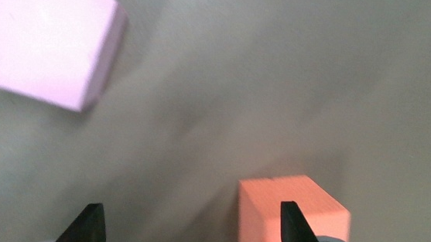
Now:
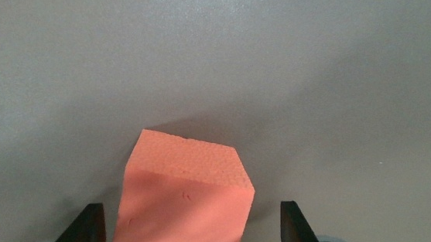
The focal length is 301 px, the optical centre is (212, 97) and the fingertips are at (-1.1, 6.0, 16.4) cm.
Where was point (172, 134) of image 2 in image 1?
[260, 178]
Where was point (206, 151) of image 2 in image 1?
[293, 186]
